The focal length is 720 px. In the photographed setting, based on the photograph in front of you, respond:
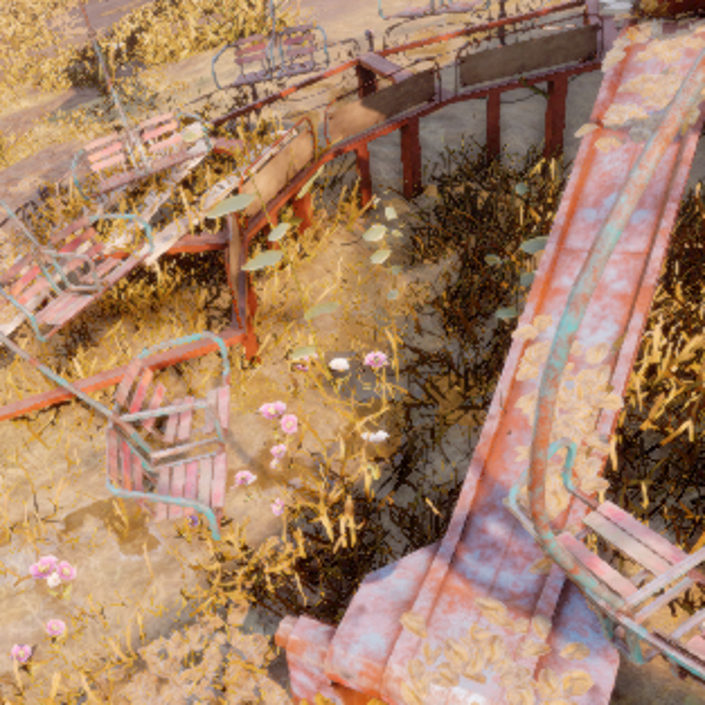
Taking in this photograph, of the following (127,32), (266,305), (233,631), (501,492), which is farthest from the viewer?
(127,32)

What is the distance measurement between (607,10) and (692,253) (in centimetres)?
547

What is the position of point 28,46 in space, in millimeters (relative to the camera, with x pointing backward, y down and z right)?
(-22847, -9656, -10374)

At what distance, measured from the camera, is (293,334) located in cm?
705

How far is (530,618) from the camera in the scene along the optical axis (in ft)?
11.5

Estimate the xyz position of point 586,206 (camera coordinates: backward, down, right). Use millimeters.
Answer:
(-5027, -858, 1385)

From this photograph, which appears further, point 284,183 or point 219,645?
point 284,183

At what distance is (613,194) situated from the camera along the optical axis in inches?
198

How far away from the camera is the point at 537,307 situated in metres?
4.63

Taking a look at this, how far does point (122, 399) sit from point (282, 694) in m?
1.94

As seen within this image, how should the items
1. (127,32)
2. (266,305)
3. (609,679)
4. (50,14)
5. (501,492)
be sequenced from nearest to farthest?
(609,679) < (501,492) < (266,305) < (127,32) < (50,14)

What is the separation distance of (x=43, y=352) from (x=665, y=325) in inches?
223

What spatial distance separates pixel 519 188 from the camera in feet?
18.4

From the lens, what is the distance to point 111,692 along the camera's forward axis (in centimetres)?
391

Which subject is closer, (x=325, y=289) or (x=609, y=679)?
(x=609, y=679)

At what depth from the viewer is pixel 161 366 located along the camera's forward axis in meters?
5.76

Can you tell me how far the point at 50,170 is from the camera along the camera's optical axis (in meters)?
12.1

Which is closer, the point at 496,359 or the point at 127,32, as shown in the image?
the point at 496,359

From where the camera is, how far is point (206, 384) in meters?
6.61

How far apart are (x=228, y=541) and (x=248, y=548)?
178 millimetres

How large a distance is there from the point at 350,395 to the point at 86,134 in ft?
32.0

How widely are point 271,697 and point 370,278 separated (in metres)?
4.54

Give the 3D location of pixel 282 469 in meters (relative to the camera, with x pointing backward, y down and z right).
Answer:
(-5.45, 0.91, -0.55)
